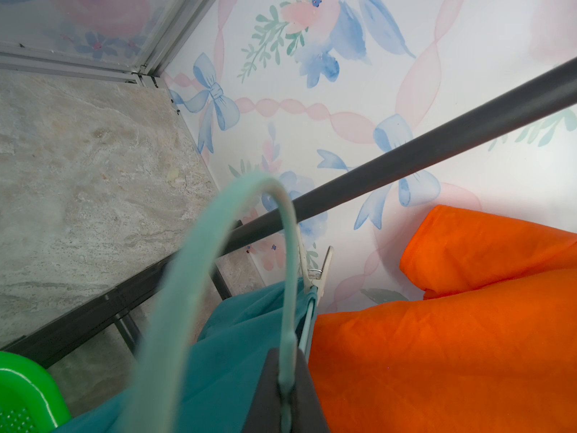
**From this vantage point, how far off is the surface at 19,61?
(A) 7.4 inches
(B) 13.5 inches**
B

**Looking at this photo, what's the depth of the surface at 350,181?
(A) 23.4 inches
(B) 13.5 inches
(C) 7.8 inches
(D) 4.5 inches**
C

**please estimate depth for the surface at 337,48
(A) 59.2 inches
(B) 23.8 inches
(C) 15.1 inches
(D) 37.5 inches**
C

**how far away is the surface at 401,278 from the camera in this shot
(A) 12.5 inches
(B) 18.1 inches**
B

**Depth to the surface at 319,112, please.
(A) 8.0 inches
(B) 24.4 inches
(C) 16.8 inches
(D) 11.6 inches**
C

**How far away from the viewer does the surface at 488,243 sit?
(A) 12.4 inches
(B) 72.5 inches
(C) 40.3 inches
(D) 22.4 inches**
A

